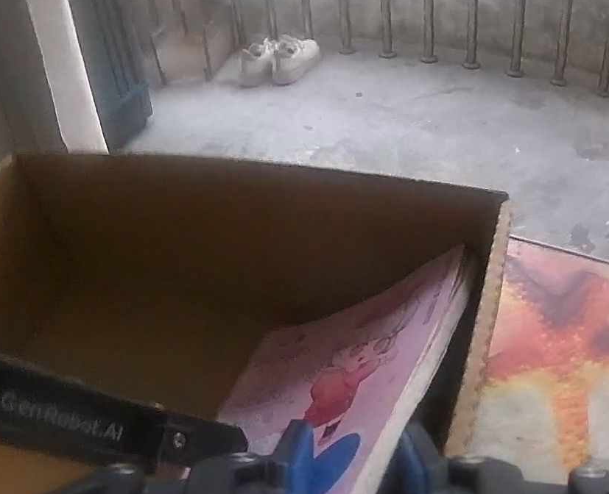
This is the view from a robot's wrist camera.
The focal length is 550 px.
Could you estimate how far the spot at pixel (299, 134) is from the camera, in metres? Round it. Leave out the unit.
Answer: 1.55
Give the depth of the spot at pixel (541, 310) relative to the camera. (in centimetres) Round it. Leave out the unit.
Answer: 35
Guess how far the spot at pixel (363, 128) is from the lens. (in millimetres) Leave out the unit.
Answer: 1528
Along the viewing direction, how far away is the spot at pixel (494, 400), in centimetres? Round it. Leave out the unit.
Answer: 31
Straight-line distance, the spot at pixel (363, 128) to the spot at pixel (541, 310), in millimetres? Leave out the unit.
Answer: 1234
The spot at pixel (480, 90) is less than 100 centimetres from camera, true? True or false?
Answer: false
